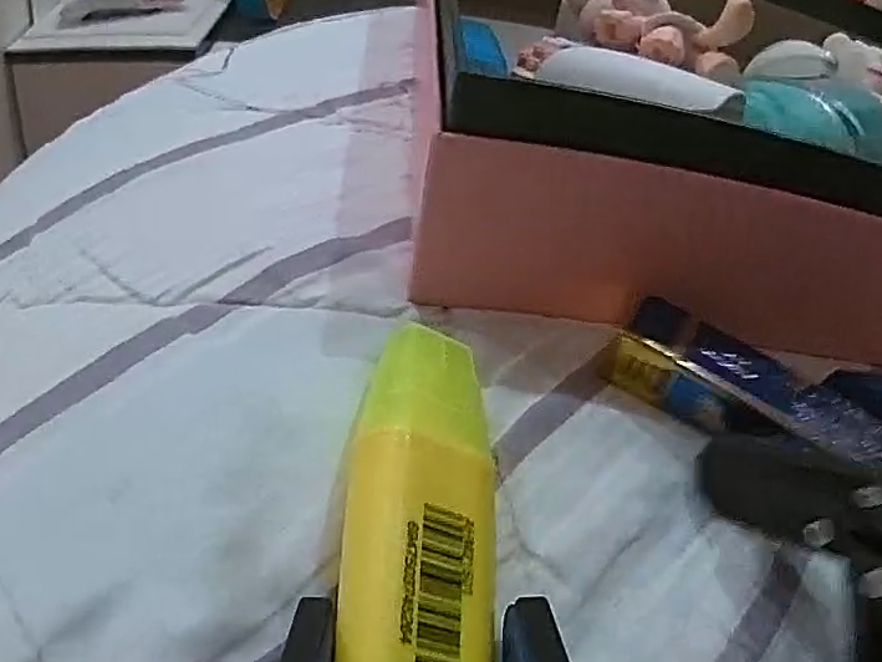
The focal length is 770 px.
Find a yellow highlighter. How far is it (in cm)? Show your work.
Pixel: (419, 614)
Edge pixels: (335, 611), (495, 620)
Apparent size = sqrt((495 - 335)^2 + (620 - 611)^2) = 160 px
Actual size ≈ 2.3 cm
Depth = focal length * actual size / apparent size = 770 * 2.3 / 160 = 11.1 cm
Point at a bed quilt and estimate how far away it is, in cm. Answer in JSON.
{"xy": [85, 502], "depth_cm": 12.6}
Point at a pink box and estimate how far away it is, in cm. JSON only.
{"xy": [744, 253], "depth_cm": 16.4}
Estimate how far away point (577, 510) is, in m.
0.141
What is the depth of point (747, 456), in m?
0.138
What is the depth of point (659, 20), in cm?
23.0
